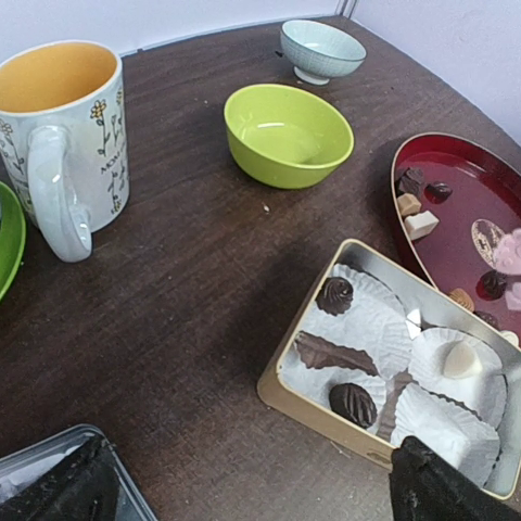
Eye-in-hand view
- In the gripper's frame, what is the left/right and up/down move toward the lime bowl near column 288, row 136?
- right 3.2cm, up 6.7cm
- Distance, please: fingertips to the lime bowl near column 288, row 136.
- 30.5cm
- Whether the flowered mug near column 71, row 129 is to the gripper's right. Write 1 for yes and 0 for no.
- 0
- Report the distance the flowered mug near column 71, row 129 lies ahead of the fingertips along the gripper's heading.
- 11.7cm
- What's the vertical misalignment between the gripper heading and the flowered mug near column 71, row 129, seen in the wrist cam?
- up 8.6cm
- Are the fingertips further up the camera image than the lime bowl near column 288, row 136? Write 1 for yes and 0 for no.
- 0
